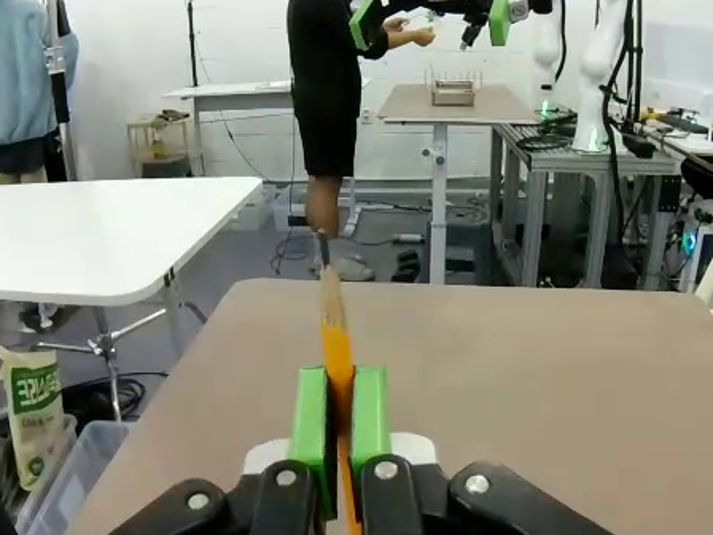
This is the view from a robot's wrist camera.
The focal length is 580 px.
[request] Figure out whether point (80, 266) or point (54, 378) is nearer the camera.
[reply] point (80, 266)
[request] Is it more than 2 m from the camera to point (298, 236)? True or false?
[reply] true
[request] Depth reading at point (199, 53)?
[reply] 3.82 m
